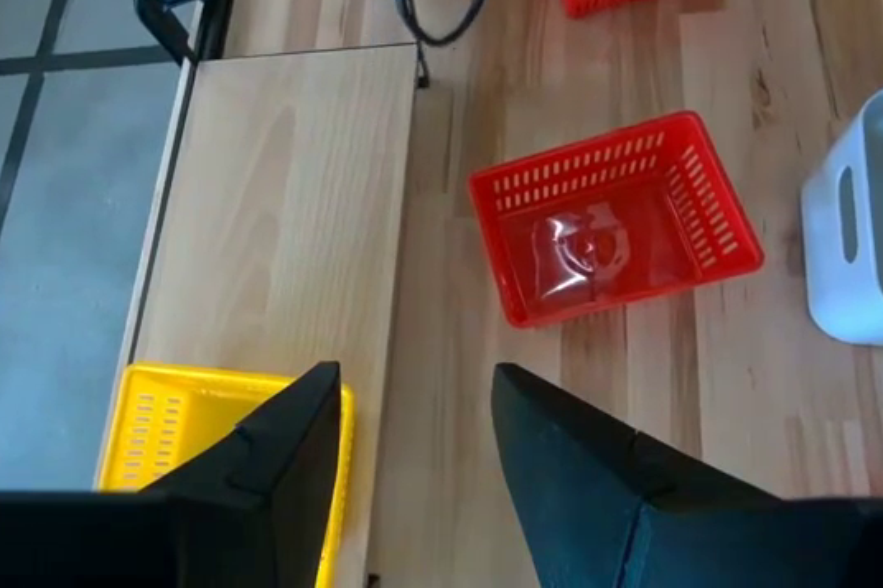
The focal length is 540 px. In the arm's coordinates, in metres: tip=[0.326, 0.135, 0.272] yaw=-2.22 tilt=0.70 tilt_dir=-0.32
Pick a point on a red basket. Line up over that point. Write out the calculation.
Red basket: pixel (616, 228)
Spot straight below the gripper: (500, 442)
Gap right in the image ≈ 0.095 m
Gap up in the image ≈ 0.150 m
Image right, in the arm's axes = (cos(yaw), sin(yaw)) = (cos(-2.22), sin(-2.22)) = (-0.605, -0.797)
Image up, in the arm's axes = (-sin(yaw), cos(yaw)) = (0.797, -0.605)
Move = gap right × image right + gap up × image up = 0.095 × (-0.605, -0.797) + 0.150 × (0.797, -0.605) = (0.062, -0.166) m
Goal = tip + move = (0.326, 0.135) + (0.062, -0.166) = (0.388, -0.031) m
Length of the move = √(0.062² + (-0.166)²) = 0.177 m
Lined up already (within 0.02 m)? 0.177 ≥ 0.02, so no
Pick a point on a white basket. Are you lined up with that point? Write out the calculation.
White basket: pixel (852, 193)
Spot straight below the gripper: (500, 442)
Gap right in the image ≈ 0.208 m
Gap up in the image ≈ 0.131 m
Image right, in the arm's axes = (cos(yaw), sin(yaw)) = (cos(-2.22), sin(-2.22)) = (-0.605, -0.797)
Image up, in the arm's axes = (-sin(yaw), cos(yaw)) = (0.797, -0.605)
Move = gap right × image right + gap up × image up = 0.208 × (-0.605, -0.797) + 0.131 × (0.797, -0.605) = (-0.021, -0.245) m
Goal = tip + move = (0.326, 0.135) + (-0.021, -0.245) = (0.305, -0.110) m
Length of the move = √((-0.021)² + (-0.245)²) = 0.246 m
Lined up (within 0.02 m)? 0.246 ≥ 0.02, so no
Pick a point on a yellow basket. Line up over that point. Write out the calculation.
Yellow basket: pixel (182, 407)
Spot straight below the gripper: (500, 442)
Gap right in the image ≈ -0.214 m
Gap up in the image ≈ 0.024 m
Image right, in the arm's axes = (cos(yaw), sin(yaw)) = (cos(-2.22), sin(-2.22)) = (-0.605, -0.797)
Image up, in the arm's axes = (-sin(yaw), cos(yaw)) = (0.797, -0.605)
Move = gap right × image right + gap up × image up = -0.214 × (-0.605, -0.797) + 0.024 × (0.797, -0.605) = (0.149, 0.156) m
Goal = tip + move = (0.326, 0.135) + (0.149, 0.156) = (0.475, 0.291) m
Length of the move = √(0.149² + 0.156²) = 0.216 m
Lined up already (within 0.02 m)? 0.216 ≥ 0.02, so no
